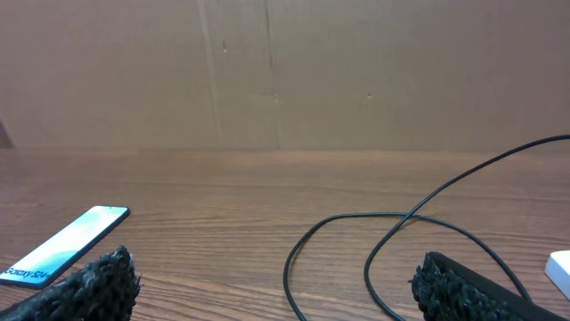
<question>What's the lateral misalignment of the phone relative to the jaws in centimeters? Roughly is fine.</question>
<answer>Left 31 cm.</answer>
<question>Does the hand have to go higher or lower in its camera image to point at the phone?</question>
<answer>Down.</answer>
<question>Question for the scene: gripper goes 10 cm ahead in its facing direction — is the phone still beyond it? Write 1 for yes and 0 for no.</question>
<answer>1</answer>
